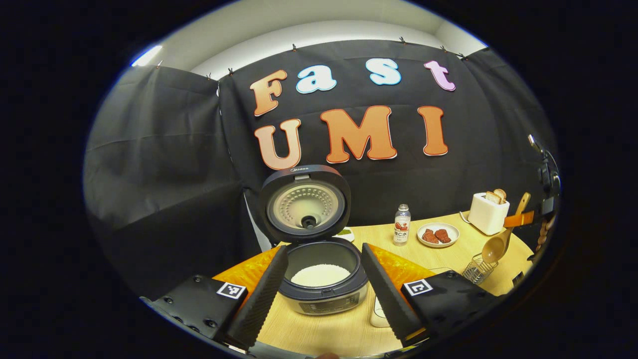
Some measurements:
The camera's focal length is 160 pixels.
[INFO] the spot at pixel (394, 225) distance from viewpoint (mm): 753
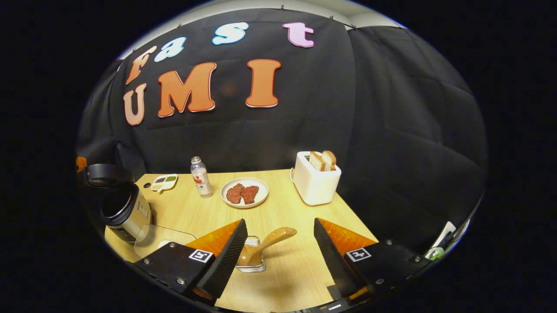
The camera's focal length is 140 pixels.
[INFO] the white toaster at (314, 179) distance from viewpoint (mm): 444
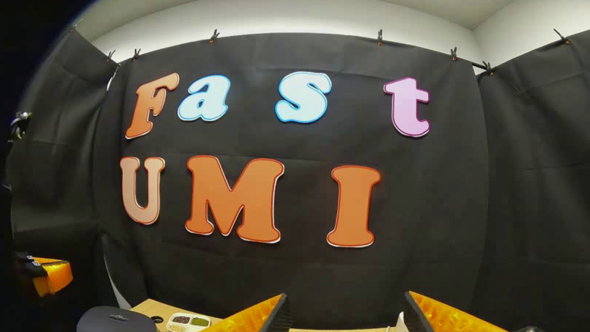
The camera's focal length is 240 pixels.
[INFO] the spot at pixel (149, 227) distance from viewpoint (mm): 787
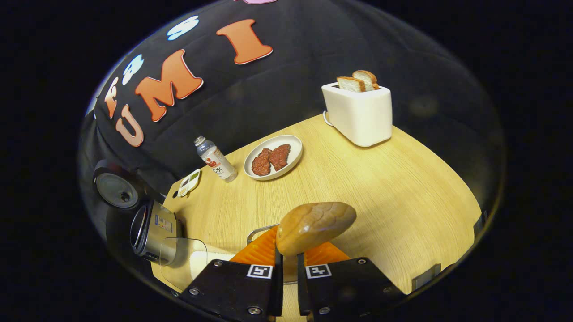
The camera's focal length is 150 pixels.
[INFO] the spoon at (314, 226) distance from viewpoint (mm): 72
